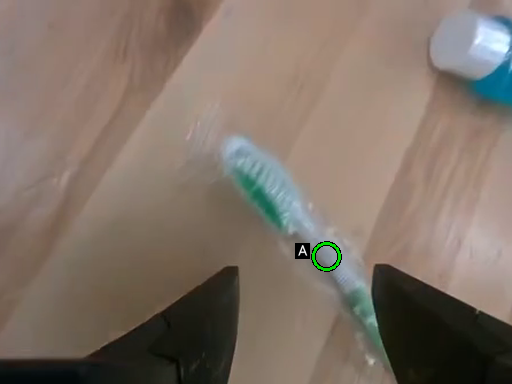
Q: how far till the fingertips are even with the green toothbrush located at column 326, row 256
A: 2.0 cm
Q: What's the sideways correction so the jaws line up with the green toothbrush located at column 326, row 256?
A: right: 0.7 cm
